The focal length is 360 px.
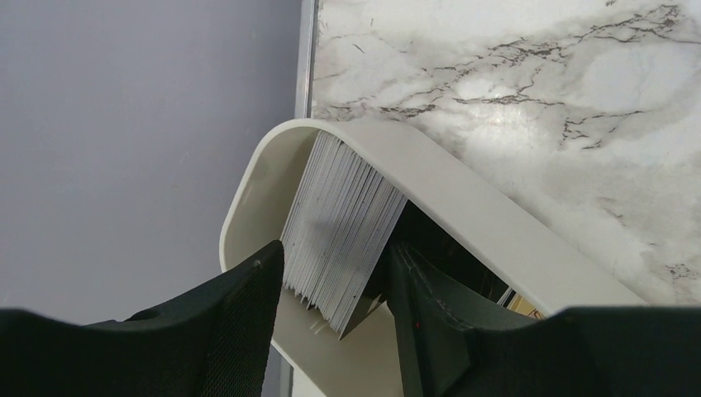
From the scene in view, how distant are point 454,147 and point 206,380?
15.2cm

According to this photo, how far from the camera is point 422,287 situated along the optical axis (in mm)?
93

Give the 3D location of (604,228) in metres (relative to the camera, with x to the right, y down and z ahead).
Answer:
(0.112, 0.011, 0.158)

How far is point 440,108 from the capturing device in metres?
0.182

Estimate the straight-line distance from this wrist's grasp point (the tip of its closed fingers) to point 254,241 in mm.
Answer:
50

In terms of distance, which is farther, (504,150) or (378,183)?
(504,150)

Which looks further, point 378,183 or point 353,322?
point 353,322

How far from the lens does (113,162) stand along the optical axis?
0.564ft

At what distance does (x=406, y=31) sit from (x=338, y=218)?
103 mm

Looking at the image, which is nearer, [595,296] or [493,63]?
[595,296]

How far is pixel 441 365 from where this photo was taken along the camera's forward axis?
0.072 metres

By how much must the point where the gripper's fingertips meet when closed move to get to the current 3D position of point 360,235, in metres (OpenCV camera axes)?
(0.010, -0.005, 0.005)

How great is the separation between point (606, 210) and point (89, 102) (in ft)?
0.766

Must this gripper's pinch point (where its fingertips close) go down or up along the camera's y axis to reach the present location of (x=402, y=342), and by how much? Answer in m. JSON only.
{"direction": "down", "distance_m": 0.030}

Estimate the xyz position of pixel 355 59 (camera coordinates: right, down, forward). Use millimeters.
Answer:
(1, -80, 199)

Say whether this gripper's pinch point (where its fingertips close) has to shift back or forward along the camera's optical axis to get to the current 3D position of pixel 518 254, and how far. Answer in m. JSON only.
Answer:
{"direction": "back", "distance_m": 0.025}

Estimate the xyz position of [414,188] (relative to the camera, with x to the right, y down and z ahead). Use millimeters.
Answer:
(20, -5, 121)

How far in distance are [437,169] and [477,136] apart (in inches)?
1.62

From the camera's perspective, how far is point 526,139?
166 millimetres

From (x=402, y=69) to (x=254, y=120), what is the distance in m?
0.105

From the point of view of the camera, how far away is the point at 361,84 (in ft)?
0.659

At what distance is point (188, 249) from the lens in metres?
0.221

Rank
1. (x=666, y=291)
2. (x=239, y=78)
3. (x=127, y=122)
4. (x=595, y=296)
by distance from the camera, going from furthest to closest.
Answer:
1. (x=239, y=78)
2. (x=127, y=122)
3. (x=666, y=291)
4. (x=595, y=296)

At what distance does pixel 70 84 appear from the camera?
15.0 cm

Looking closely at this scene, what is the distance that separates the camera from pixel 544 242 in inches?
5.76

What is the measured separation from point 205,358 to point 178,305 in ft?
0.056

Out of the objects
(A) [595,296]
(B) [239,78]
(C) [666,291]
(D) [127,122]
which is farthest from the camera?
(B) [239,78]
